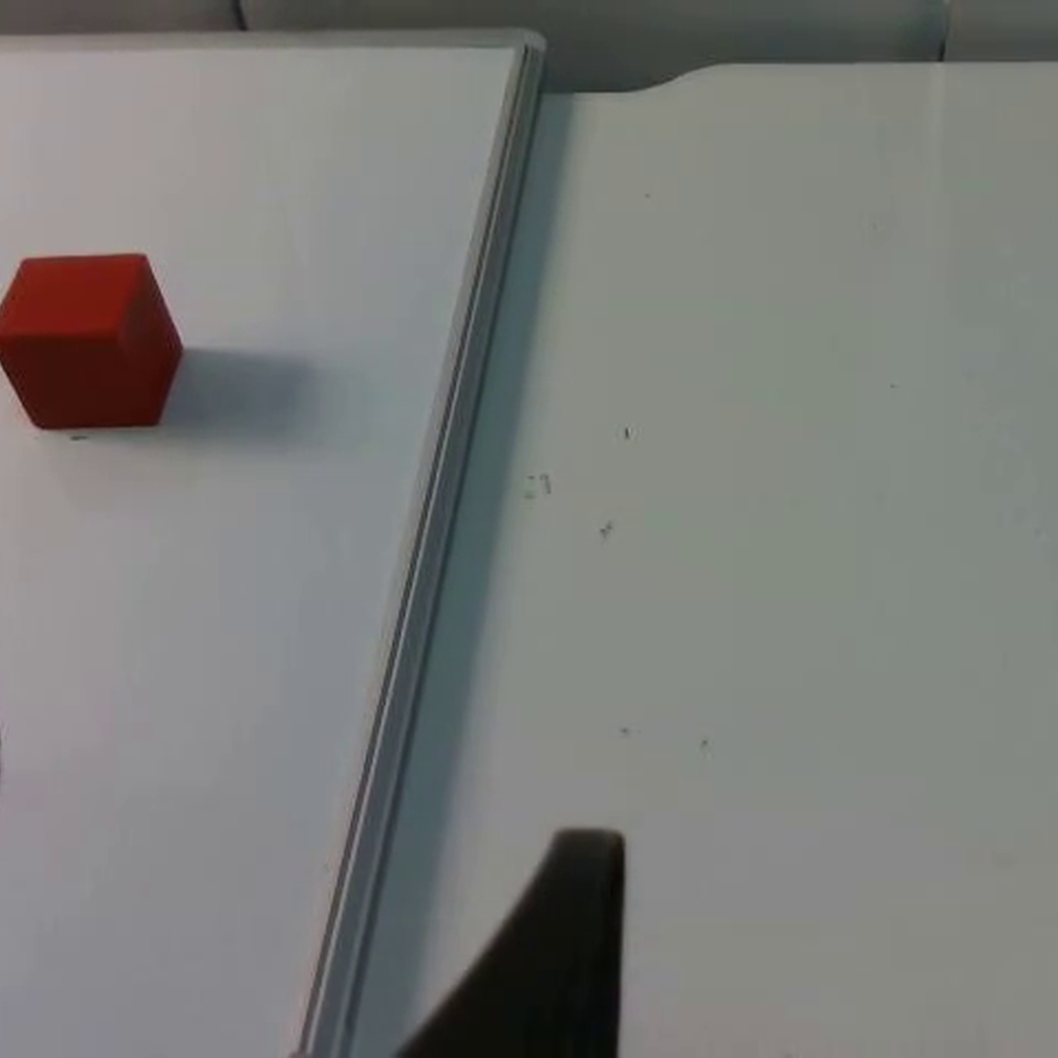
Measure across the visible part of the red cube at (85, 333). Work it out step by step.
True size ≈ 6.6 cm
Endpoints: (82, 256), (89, 425)
Size in the image = √((89 − 82)² + (425 − 256)²) = 169 px
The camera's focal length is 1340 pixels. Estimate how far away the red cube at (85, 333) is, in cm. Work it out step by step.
Distance = focal length × true size / size in the image = 1340 × 6.6 / 169 = 52.3 cm
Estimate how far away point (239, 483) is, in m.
0.520
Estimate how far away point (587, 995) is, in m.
0.087
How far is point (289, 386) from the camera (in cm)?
55.6
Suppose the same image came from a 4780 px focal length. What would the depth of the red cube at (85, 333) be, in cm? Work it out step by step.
Distance = focal length × true size / size in the image = 4780 × 6.6 / 169 = 186.7 cm
